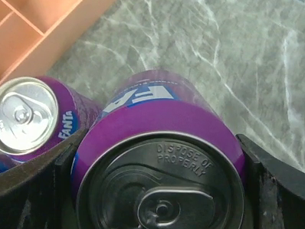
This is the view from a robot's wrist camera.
Query: Give the depth of the purple can at (156, 121) relative to the camera. Tell me briefly.
Result: Its depth is about 10.2 cm.
Query: Which one is more distant from the lens: the point at (17, 15) or the point at (138, 169)? Tell me briefly.
Result: It would be the point at (17, 15).
Query: Find the depth of the point at (113, 218). Tell me briefly.
Result: 10.0 cm from the camera.
Query: Distance, the purple can at (156, 121) to the point at (135, 224)? Tell me briefly.
Result: Approximately 3.4 cm.
Query: Estimate depth: the point at (135, 224). Tell me briefly.
Result: It's 10.0 cm away.
